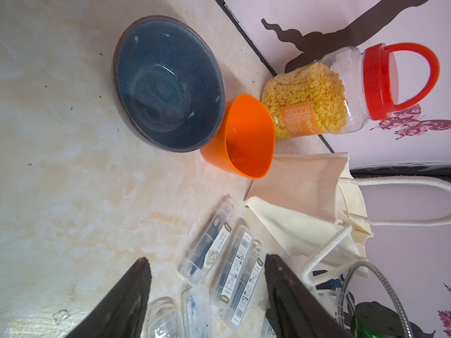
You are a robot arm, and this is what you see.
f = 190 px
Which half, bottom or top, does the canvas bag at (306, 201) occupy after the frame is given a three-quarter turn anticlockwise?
bottom
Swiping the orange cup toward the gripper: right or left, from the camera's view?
left
